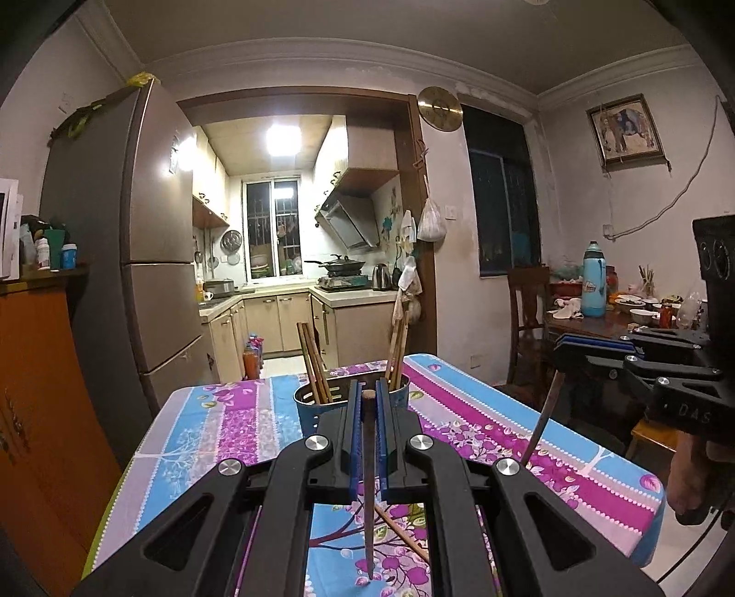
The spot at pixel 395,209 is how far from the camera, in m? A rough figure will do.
approximately 2.00 m
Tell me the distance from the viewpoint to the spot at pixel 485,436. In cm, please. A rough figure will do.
approximately 42 cm
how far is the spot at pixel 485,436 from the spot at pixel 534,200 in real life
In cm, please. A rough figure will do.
approximately 231 cm
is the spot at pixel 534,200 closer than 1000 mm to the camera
nope
